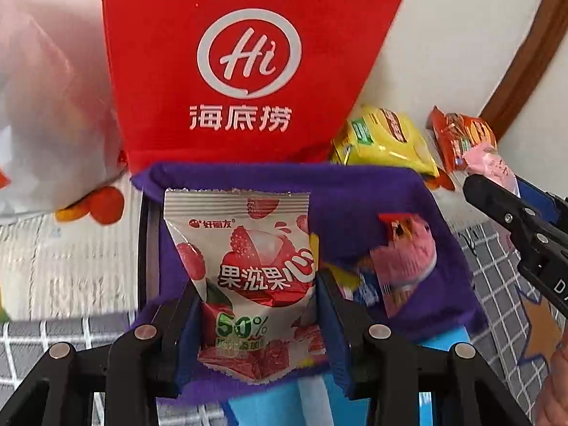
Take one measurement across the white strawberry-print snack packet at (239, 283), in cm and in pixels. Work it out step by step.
True size: about 4.5 cm
Opposite edges: (195, 288), (314, 276)
Size in the image = sqrt((314 - 195)^2 + (288 - 276)^2) = 120 px
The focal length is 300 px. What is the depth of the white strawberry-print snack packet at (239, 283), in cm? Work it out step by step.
Depth = focal length * true size / size in the image = 300 * 4.5 / 120 = 11.2 cm
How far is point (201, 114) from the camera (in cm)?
25.6
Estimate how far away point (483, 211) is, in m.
0.136
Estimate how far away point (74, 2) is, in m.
0.220
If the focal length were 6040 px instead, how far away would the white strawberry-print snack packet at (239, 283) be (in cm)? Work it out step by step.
Depth = focal length * true size / size in the image = 6040 * 4.5 / 120 = 226.5 cm
